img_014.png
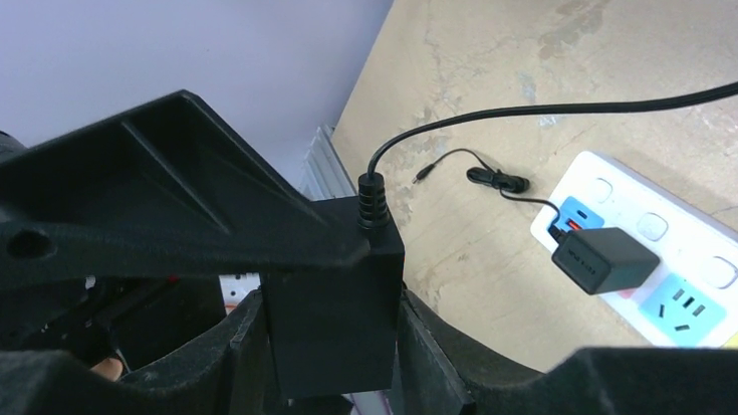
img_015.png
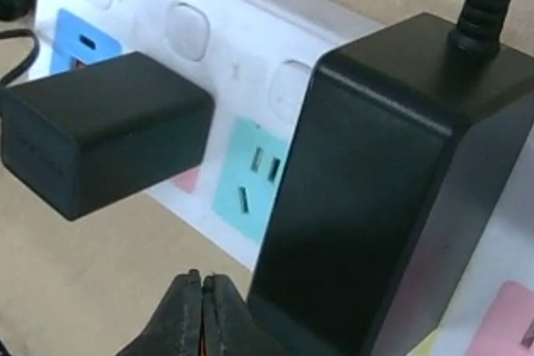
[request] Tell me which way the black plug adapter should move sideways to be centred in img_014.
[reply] left
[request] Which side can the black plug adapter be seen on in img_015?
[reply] left
